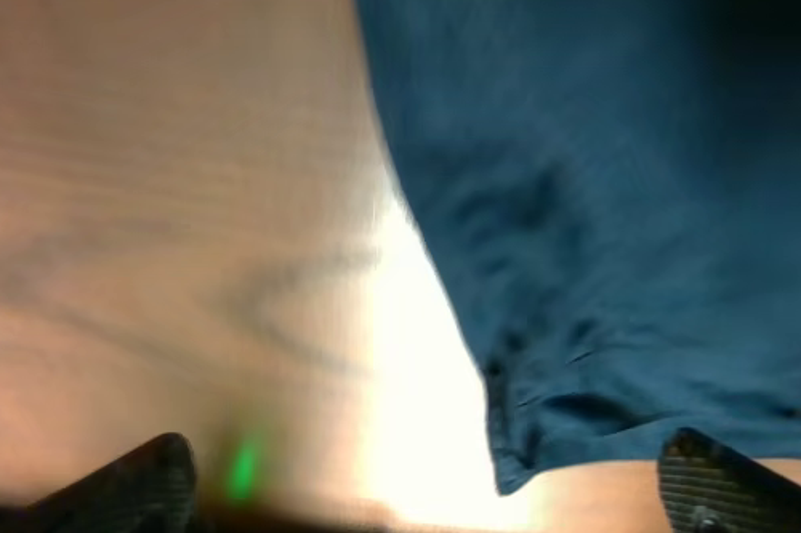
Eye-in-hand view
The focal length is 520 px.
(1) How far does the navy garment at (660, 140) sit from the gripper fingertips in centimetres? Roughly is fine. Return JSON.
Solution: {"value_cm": 11}
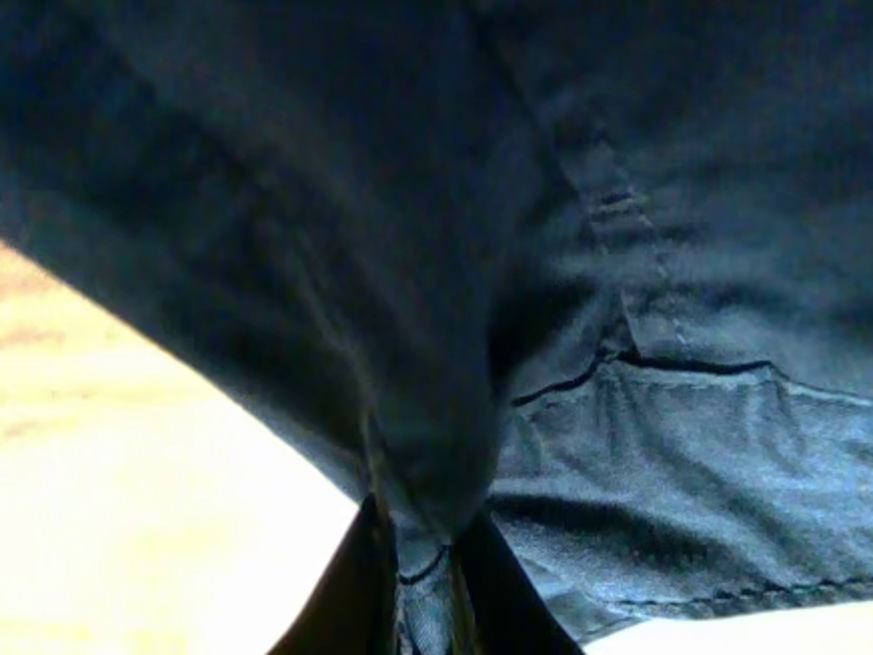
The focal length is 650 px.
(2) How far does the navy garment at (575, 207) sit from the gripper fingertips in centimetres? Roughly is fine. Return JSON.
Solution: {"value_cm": 5}
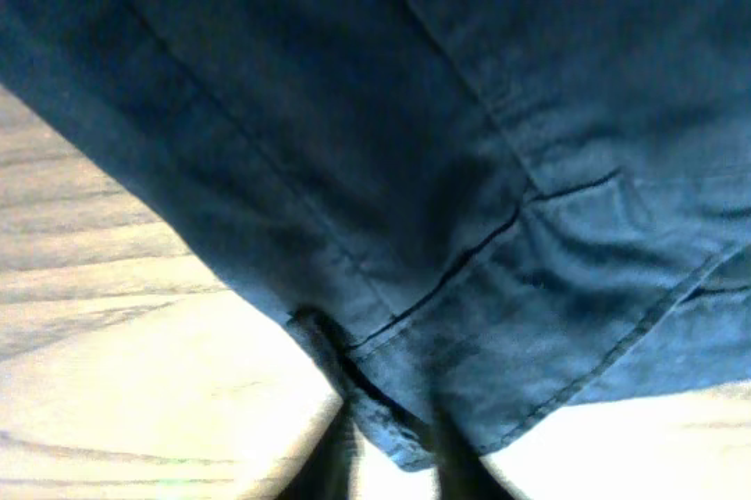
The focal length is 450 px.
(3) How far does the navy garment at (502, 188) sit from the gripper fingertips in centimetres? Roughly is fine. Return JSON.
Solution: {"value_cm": 5}
